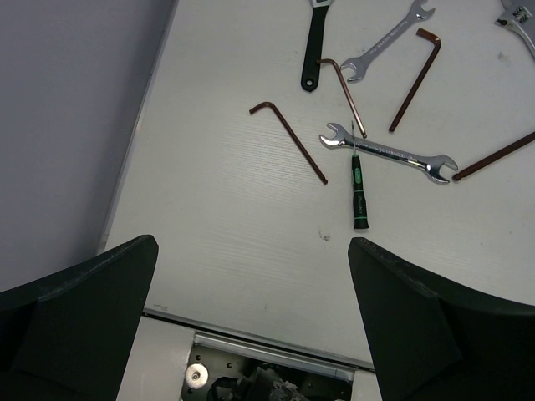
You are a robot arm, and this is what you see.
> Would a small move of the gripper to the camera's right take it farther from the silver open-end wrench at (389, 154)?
no
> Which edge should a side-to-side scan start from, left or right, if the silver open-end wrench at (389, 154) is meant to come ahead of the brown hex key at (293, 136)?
right
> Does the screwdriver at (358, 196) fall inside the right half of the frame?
yes
